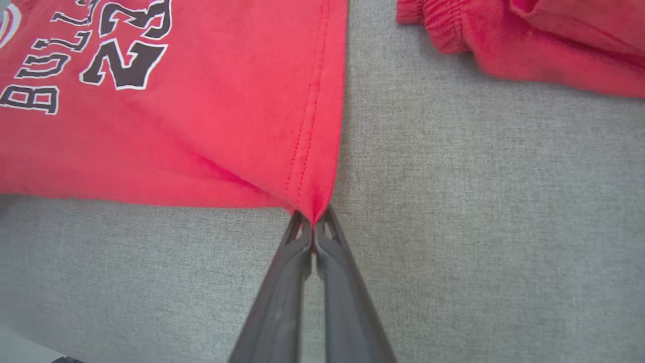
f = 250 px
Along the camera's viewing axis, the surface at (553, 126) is 4.6 in out.
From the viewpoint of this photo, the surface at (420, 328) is 4.2 in away.
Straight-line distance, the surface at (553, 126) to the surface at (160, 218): 8.7 in.
